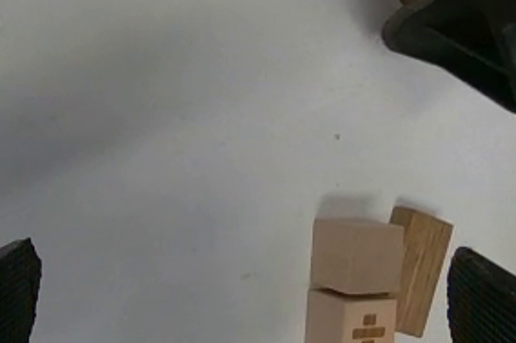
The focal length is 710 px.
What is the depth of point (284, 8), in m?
0.320
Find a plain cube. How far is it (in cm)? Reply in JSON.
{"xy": [355, 251], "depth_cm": 31.5}
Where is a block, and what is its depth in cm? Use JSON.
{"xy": [427, 233], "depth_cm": 35.3}
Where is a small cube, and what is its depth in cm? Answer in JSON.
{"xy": [347, 327], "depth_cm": 31.3}
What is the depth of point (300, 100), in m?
0.327
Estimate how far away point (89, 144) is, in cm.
28.0
